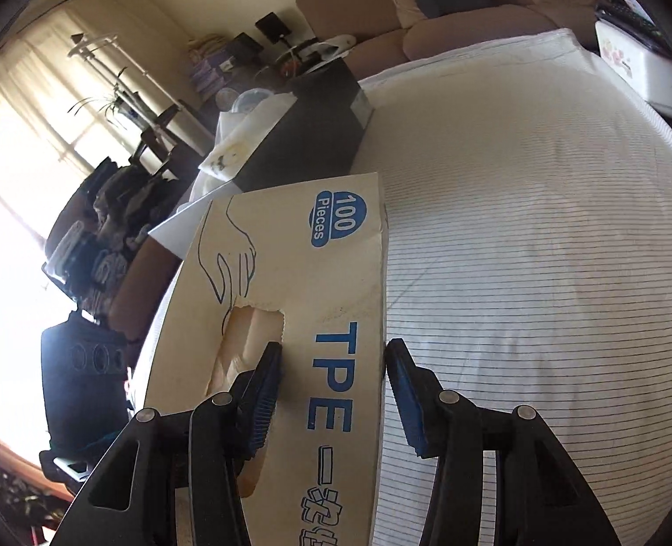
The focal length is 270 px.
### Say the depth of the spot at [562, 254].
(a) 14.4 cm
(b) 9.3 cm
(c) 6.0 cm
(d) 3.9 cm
a

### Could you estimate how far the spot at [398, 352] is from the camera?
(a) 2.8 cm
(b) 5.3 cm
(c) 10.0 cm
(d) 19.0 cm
c

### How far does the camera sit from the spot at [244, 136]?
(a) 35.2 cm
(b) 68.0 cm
a

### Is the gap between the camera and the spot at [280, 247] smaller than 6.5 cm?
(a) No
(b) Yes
a

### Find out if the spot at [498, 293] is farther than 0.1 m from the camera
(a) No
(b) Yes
b

